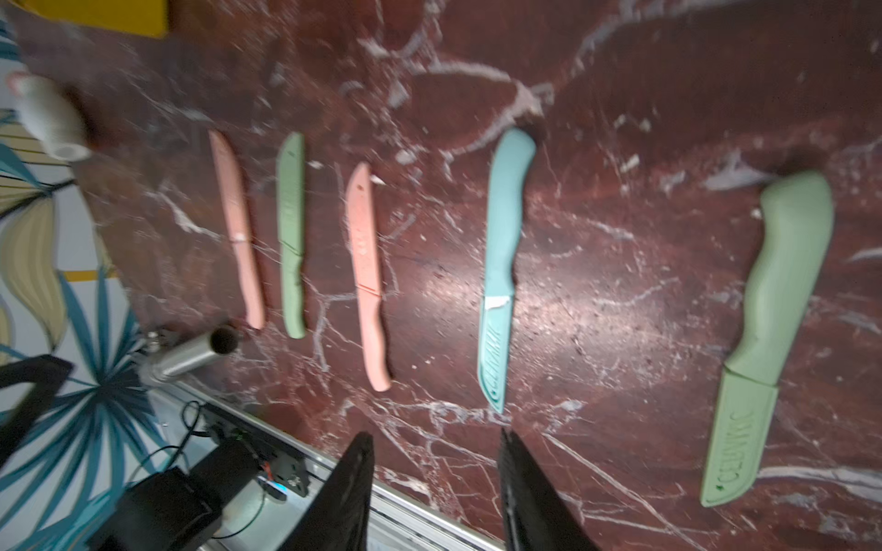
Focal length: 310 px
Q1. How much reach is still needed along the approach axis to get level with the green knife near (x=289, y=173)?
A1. Roughly 16.8 cm.

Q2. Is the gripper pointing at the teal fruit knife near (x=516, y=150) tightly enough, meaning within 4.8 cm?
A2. No.

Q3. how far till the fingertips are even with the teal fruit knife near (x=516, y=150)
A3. 9.8 cm ahead.

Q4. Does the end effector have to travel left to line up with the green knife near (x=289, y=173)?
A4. Yes.

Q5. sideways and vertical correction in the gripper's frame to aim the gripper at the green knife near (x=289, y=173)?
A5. Go 10.7 cm left and 4.6 cm up.

